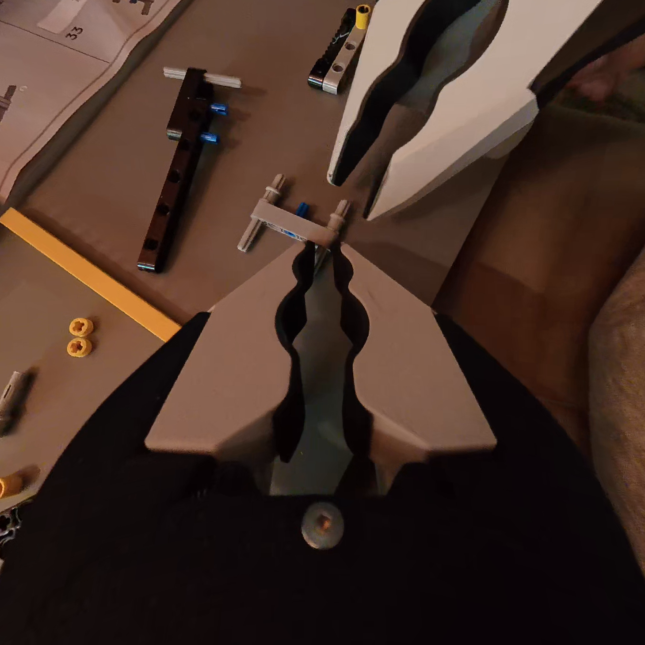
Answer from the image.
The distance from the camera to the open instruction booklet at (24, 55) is 0.178 m.
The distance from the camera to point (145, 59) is 0.181 m.
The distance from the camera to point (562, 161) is 0.162 m.
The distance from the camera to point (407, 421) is 0.071 m.
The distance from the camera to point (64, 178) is 0.167 m.
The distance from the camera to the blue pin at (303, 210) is 0.154 m.
